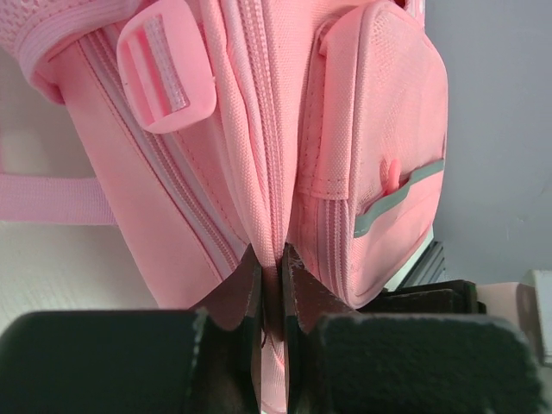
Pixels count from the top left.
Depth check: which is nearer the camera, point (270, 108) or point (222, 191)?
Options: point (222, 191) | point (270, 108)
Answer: point (270, 108)
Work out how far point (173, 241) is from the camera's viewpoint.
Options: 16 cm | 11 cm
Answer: 16 cm
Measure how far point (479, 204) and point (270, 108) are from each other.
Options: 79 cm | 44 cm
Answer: 79 cm
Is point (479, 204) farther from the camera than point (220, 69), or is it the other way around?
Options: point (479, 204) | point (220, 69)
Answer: point (479, 204)
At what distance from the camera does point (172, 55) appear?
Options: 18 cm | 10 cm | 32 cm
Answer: 10 cm
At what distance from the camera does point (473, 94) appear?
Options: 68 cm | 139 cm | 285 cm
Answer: 68 cm
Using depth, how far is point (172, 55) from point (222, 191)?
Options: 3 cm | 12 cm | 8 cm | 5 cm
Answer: 5 cm
